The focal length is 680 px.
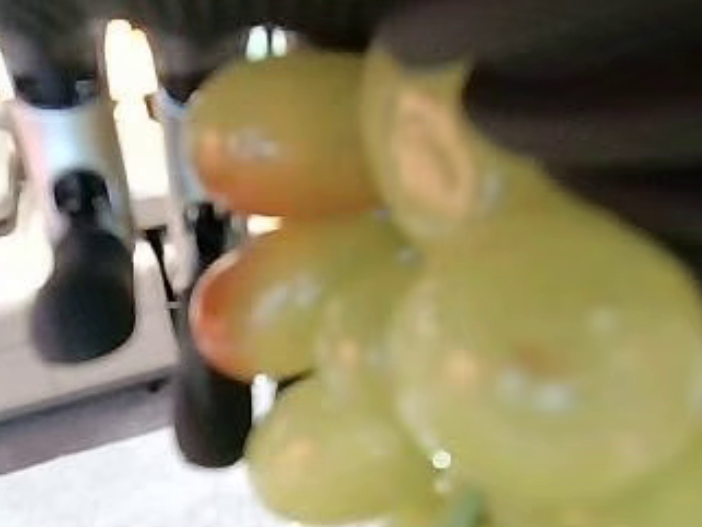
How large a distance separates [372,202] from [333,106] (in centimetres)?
1.3

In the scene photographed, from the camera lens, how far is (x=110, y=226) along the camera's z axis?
0.363ft

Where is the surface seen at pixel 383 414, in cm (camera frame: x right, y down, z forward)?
(0.4, 1.7, 7.9)

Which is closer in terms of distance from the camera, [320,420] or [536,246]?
[536,246]

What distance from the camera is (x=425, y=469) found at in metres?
0.079

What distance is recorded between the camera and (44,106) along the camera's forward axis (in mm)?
102

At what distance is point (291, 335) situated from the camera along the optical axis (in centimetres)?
9.1

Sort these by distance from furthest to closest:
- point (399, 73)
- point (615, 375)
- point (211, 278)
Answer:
point (211, 278) → point (399, 73) → point (615, 375)

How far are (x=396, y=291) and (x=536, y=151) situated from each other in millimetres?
24

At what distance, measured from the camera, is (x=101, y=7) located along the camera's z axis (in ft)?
0.292

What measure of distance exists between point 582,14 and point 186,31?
5.4cm

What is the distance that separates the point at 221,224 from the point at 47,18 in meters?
0.044

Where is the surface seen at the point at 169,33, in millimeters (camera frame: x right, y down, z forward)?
(-24, -30, 94)

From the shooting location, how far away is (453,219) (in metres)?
0.072

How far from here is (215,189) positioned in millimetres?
98

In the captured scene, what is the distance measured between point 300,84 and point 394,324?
3.9 cm

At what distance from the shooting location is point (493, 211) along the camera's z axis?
0.069m

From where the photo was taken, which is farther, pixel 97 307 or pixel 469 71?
pixel 97 307

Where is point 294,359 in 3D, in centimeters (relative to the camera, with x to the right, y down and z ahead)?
(-0.8, 1.3, 9.3)

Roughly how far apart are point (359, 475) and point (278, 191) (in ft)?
0.130

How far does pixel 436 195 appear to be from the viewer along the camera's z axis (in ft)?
0.243

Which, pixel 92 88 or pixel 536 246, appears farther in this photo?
pixel 92 88

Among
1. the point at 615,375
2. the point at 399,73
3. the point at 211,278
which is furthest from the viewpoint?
the point at 211,278
